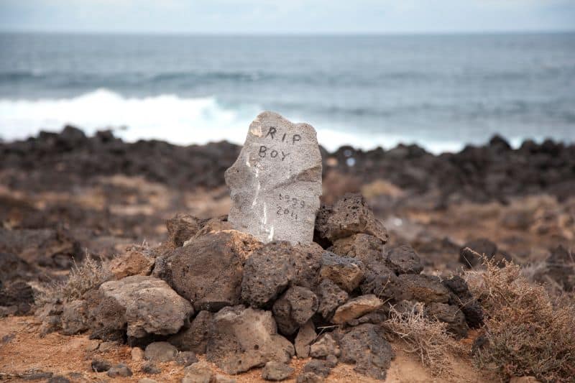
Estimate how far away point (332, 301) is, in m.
4.938
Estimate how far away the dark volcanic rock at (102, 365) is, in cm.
468.8
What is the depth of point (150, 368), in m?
4.641
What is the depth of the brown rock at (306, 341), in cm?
489.8
